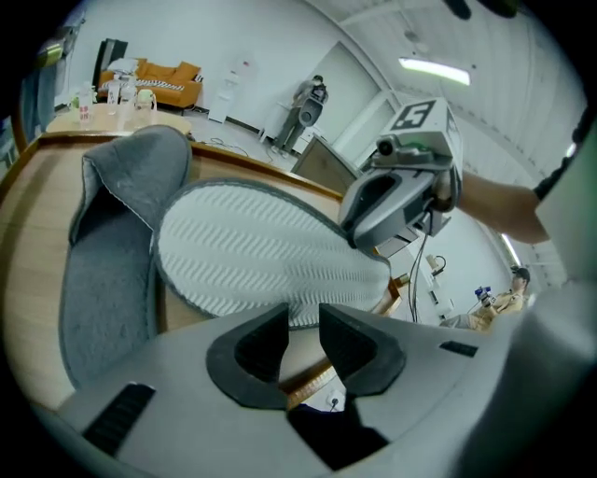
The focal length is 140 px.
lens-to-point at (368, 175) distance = 0.5 feet.
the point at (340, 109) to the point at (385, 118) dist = 4.5 feet.
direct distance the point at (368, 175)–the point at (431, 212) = 0.3 feet.
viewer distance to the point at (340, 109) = 8.0 feet.
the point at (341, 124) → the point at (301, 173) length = 10.8 feet.
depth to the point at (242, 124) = 7.1 feet.
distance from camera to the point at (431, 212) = 0.4 feet.
